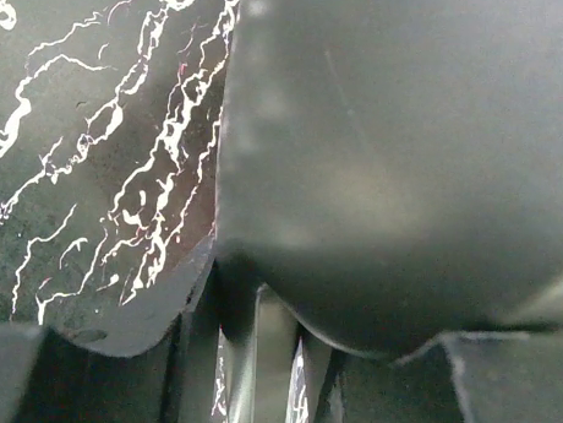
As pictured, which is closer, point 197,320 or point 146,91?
point 197,320

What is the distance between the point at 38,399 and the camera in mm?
36

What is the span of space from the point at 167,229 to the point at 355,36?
0.35m

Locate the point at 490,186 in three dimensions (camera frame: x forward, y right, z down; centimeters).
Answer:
(5.1, 2.2, -0.3)

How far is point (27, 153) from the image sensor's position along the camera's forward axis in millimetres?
309

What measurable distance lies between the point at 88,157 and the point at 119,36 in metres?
0.11

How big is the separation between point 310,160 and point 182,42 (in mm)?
407

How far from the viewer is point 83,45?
1.152ft

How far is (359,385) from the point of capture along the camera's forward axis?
0.07m

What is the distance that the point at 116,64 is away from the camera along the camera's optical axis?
0.37 meters

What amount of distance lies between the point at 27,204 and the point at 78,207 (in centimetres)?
3.6

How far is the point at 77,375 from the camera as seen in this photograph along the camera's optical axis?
4.2cm

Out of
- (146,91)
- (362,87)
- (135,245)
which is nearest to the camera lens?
(362,87)

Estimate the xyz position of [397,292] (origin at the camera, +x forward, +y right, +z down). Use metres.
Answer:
(0.061, 0.015, 0.010)

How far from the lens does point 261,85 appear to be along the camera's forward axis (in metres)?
0.07

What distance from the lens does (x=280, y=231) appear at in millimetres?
76

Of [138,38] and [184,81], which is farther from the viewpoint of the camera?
[184,81]

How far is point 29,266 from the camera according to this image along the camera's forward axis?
0.994 feet

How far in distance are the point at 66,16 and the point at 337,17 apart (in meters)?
0.35

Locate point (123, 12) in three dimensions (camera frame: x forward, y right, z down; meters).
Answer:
(0.384, -0.132, -0.165)

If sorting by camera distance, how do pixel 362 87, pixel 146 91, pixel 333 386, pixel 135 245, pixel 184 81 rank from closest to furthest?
pixel 362 87
pixel 333 386
pixel 135 245
pixel 146 91
pixel 184 81

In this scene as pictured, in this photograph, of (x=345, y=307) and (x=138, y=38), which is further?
(x=138, y=38)

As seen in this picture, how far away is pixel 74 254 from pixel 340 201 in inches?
12.03
